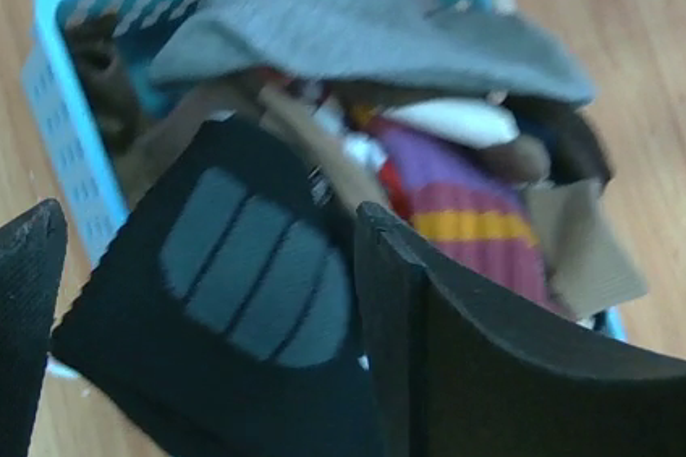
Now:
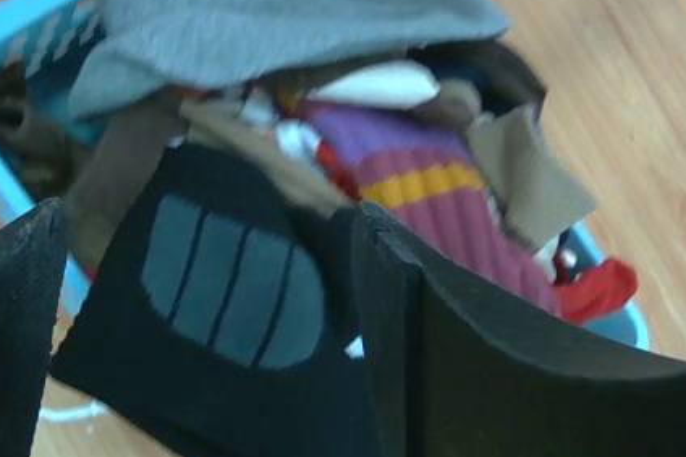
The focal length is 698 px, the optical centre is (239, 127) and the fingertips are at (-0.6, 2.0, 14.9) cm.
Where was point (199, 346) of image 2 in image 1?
[213, 333]
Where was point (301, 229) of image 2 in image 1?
[335, 230]
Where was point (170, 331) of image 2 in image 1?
[183, 313]
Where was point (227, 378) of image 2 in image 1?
[239, 370]
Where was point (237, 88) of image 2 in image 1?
[317, 88]
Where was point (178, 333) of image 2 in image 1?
[192, 316]
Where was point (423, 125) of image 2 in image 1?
[488, 172]
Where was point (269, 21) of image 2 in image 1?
[367, 29]
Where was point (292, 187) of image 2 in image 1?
[351, 194]
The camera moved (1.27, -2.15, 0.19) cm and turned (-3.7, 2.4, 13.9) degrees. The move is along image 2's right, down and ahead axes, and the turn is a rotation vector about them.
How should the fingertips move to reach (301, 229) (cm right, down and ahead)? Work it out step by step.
Match in image 1: (335, 230)
Lens distortion: small
Corrected for the turn = (335, 230) rotated by (3.7, -2.4, -13.9) degrees = (321, 162)
Disparity in y = 162 − 229 = -67 px
Pixels from centre = 162 − 127 = 35 px
Depth = (focal length × move down − pixels from centre × move ahead) / disparity = (698 × (-2.15) − 35 × 0.19) / (-67) = (-1500.7 − 6.65) / (-67) = -1507.35 / (-67) = 22.5 cm
Right of the camera = (x − centre x) × depth / focal length = (301 − 239) × 22.5 / 698 = 2.0 cm
Down from the camera = (y − centre y) × depth / focal length = (229 − 127) × 22.5 / 698 = 3.3 cm
Offset = (right, down, depth) − fingertips = (2.0, 3.3, 22.5) − (-0.6, 2.0, 14.9) = (2.6, 1.3, 7.6) cm
Would closing now pinch that exact spot? no
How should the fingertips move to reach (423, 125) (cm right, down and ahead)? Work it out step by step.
Match in image 1: (488, 172)
Lens distortion: small
Corrected for the turn = (488, 172) rotated by (3.7, -2.4, -13.9) degrees = (454, 70)
Disparity in y = 70 − 125 = -55 px
Pixels from centre = 70 − 127 = -57 px
Depth = (focal length × move down − pixels from centre × move ahead) / disparity = (698 × (-2.15) − (-57) × 0.19) / (-55) = (-1500.7 − (-10.83)) / (-55) = -1489.87 / (-55) = 27.1 cm
Right of the camera = (x − centre x) × depth / focal length = (423 − 239) × 27.1 / 698 = 7.1 cm
Down from the camera = (y − centre y) × depth / focal length = (125 − 127) × 27.1 / 698 = -0.1 cm
Offset = (right, down, depth) − fingertips = (7.1, -0.1, 27.1) − (-0.6, 2.0, 14.9) = (7.7, -2.1, 12.2) cm
Would closing now pinch that exact spot? no
